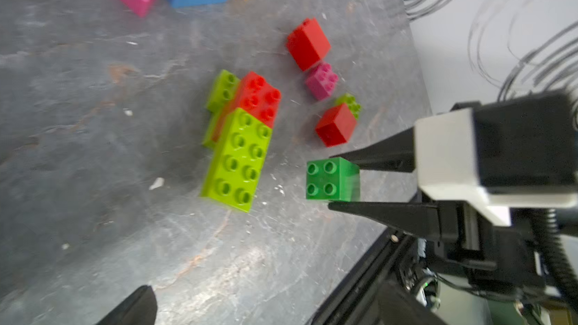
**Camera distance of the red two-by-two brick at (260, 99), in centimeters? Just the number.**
18.0

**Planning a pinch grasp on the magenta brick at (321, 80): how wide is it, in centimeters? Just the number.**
3.8

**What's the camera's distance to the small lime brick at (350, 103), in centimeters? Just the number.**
31.9

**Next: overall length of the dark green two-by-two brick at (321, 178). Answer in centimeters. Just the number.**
4.6

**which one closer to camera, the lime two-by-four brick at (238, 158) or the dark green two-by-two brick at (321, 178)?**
lime two-by-four brick

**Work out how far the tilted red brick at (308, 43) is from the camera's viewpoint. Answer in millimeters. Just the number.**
269

